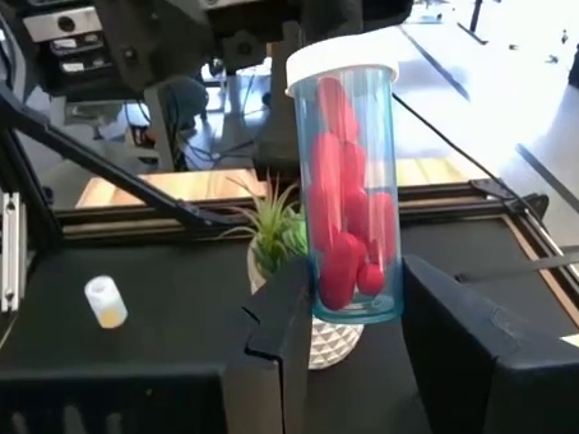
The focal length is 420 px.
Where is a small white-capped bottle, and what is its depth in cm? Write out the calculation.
Pixel: (102, 292)
Edge pixels: (94, 277), (117, 326)
Span in the image = √((117 − 94)² + (326 − 277)²) = 54 px
True span ≈ 6.7 cm
Depth = focal length × true span ÷ span in the image = 420 × 6.7 ÷ 54 = 52.1 cm
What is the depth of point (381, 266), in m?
0.10
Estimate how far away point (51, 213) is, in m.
0.59
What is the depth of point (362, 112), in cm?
9.7
